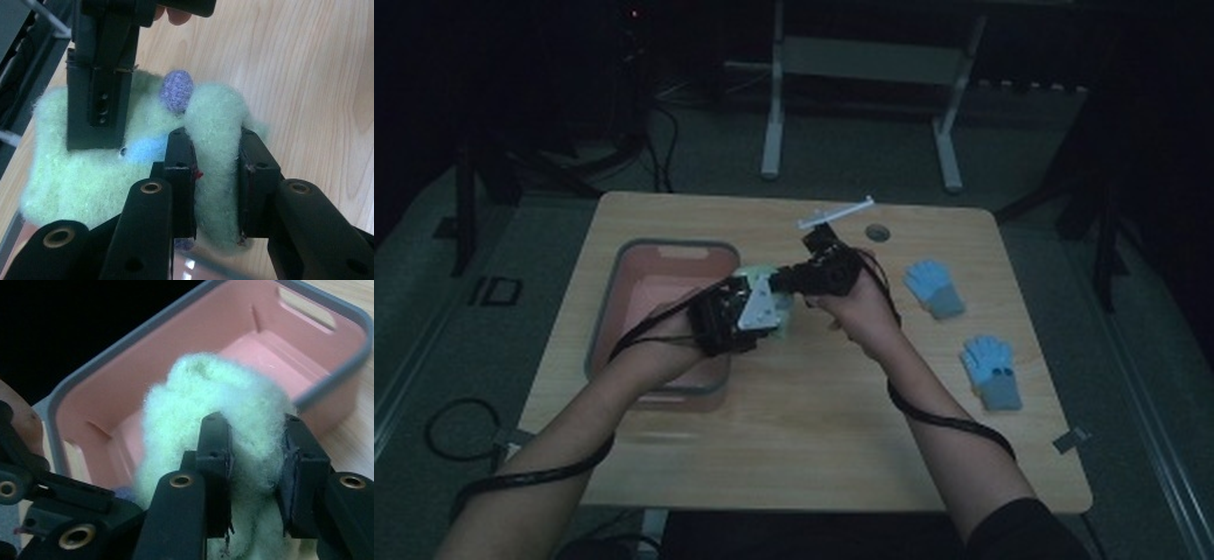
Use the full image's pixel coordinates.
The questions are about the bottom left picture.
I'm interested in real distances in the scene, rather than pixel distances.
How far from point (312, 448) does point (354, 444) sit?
0.20 m

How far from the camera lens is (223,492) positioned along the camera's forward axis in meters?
0.07

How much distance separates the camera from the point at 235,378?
95 mm

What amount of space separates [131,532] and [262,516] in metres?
0.04

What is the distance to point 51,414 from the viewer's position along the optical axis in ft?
1.00

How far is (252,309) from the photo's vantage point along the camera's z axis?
338 mm

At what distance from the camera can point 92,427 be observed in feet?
1.14

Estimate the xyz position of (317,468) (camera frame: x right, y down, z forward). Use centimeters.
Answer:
(3.4, 1.3, 7.2)

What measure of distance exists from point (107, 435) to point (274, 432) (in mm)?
299

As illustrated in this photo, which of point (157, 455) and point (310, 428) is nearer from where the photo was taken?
point (157, 455)

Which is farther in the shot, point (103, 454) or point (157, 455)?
point (103, 454)

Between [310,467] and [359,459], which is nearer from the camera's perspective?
[310,467]

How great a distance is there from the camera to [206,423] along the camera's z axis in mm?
88

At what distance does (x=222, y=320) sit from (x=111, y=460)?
0.683 ft

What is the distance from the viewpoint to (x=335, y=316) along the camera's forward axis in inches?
9.01

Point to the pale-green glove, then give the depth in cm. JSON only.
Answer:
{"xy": [219, 410], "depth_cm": 9.2}

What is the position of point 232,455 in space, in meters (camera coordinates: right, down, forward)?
(0.014, 0.011, 0.085)

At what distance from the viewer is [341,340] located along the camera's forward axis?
239mm
